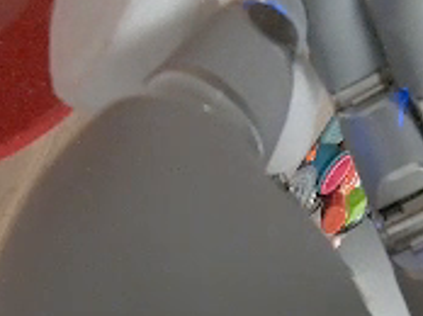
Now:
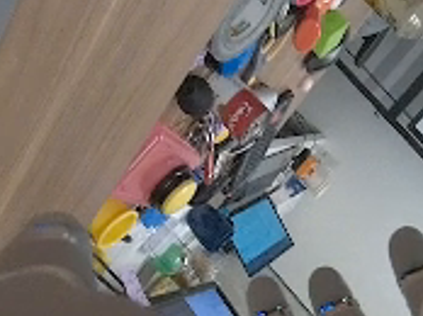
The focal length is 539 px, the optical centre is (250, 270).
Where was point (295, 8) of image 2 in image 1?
[321, 196]
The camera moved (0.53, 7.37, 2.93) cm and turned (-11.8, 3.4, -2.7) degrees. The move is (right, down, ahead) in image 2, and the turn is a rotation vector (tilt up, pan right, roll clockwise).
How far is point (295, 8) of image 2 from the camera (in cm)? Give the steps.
Same point in image 1: (321, 196)
Lens distortion: small, but non-square pixels can throw off triangulation
Depth ≈ 79.5 cm
